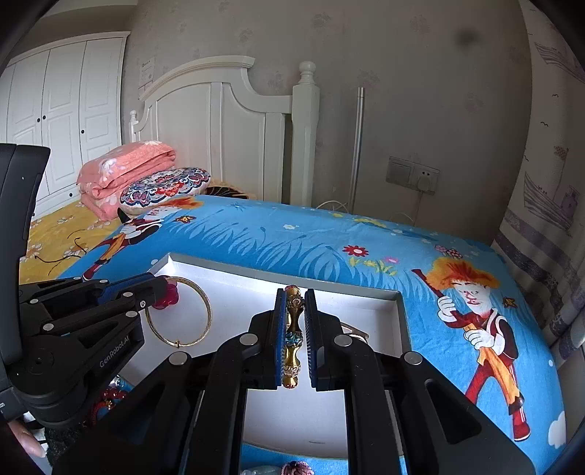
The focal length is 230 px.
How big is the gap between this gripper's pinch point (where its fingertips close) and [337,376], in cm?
6.8

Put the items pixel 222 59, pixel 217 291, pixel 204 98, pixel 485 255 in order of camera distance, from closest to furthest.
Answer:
pixel 217 291, pixel 485 255, pixel 222 59, pixel 204 98

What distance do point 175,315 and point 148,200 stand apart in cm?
57.8

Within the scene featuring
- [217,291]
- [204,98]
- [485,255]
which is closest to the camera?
[217,291]

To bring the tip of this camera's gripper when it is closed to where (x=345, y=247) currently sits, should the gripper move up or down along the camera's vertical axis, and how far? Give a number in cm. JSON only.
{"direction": "up", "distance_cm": 2.8}

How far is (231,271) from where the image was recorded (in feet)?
0.84

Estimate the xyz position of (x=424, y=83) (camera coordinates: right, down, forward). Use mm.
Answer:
(406, -494, 486)

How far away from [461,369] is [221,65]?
3.770 ft

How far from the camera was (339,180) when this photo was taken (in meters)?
0.78

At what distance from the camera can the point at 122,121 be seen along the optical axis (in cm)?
143.0

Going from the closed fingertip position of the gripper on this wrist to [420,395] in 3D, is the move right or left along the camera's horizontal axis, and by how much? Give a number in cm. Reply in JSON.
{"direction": "right", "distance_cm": 3.4}

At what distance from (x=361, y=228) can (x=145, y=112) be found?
1.60 m

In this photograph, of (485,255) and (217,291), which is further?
(485,255)

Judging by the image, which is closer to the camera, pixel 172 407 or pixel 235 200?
pixel 172 407

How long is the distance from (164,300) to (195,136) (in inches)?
40.22

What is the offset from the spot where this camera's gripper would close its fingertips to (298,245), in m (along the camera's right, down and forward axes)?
(0.006, -0.030, 0.228)

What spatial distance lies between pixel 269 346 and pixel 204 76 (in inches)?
45.30

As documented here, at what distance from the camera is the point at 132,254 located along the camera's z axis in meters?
0.31

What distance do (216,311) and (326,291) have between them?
12.1 cm

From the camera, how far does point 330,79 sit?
626mm

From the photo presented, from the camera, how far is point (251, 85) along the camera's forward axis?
76.6 centimetres

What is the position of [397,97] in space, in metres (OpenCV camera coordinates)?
(0.328, -0.459, 0.552)

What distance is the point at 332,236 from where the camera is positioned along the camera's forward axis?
1.270 feet

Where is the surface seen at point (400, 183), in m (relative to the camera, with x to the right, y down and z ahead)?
(0.355, -0.194, 0.674)

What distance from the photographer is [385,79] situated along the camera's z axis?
543mm

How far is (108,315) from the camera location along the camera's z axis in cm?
8.5

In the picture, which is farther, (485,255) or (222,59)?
(222,59)
